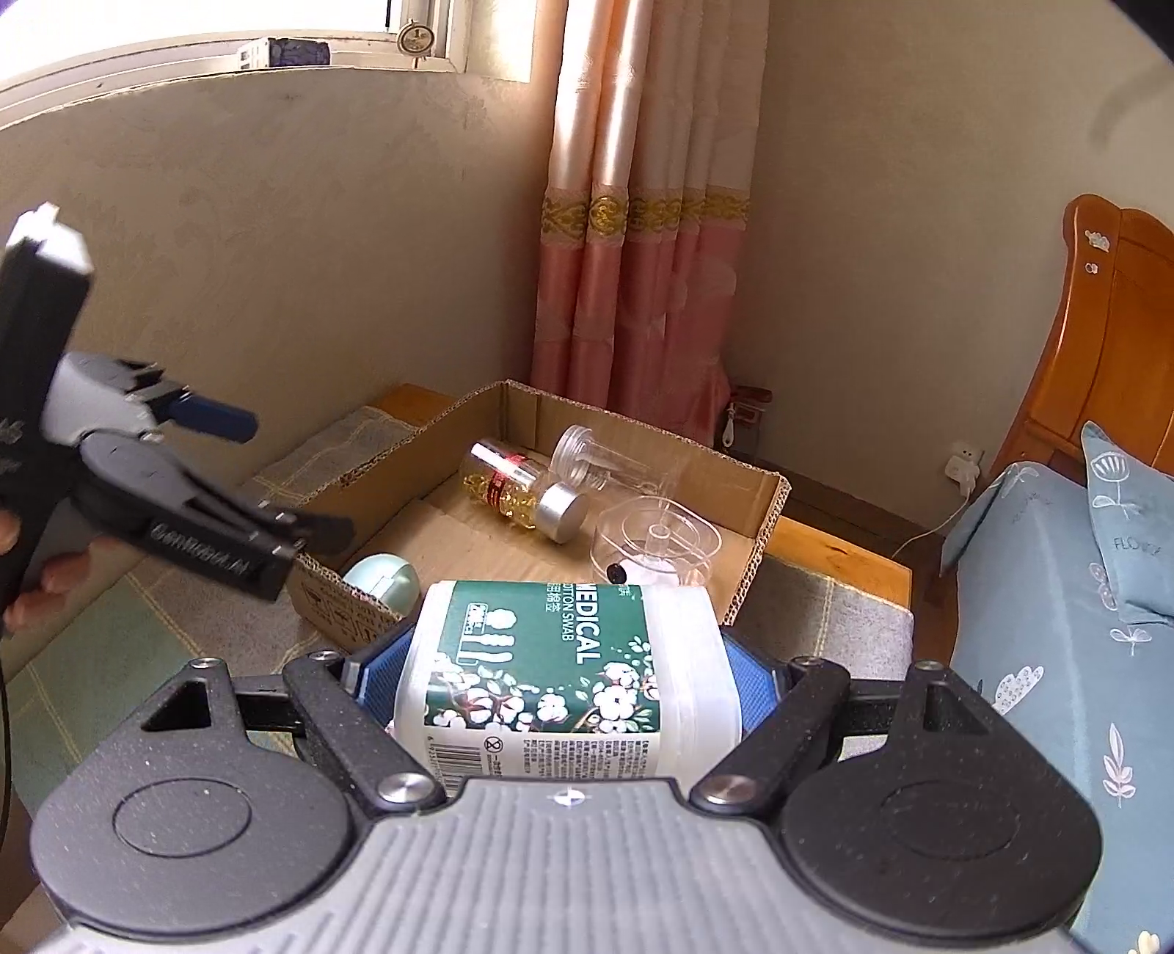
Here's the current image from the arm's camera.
For this image, determine the depth of the silver lid.
367 millimetres

The silver lid less wide than 70 millimetres? Answer yes or no.
Yes

need distance the cardboard box near column 405, row 501 to the silver lid near column 560, row 511
124 millimetres

